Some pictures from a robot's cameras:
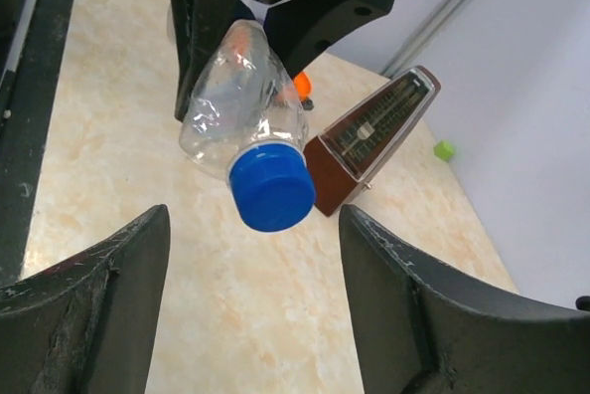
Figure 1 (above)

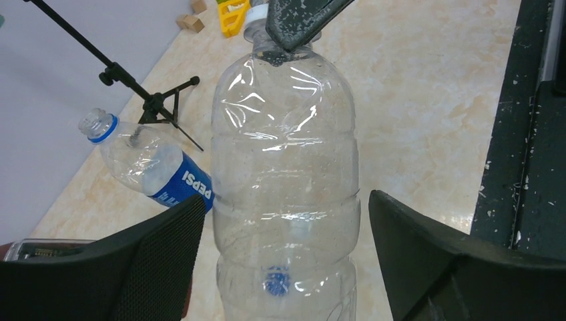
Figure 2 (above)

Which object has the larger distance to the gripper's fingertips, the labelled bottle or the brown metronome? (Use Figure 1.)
brown metronome
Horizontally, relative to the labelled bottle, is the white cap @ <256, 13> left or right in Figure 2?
right
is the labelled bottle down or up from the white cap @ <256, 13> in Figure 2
down
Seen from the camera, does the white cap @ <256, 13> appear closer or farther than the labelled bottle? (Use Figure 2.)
closer
